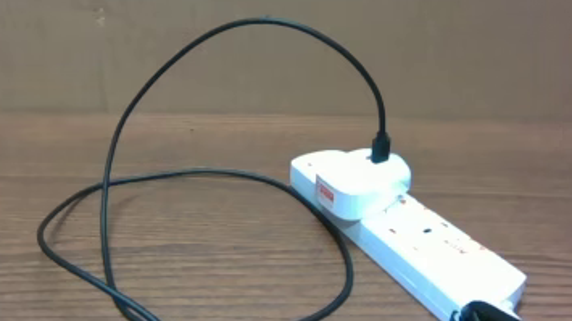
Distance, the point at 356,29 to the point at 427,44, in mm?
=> I get 82 millimetres.
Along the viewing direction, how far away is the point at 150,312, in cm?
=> Close to 34.3 centimetres.
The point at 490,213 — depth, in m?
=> 0.476 metres.
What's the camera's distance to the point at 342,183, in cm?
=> Maybe 40.3 centimetres.
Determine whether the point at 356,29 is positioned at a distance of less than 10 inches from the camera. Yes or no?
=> no
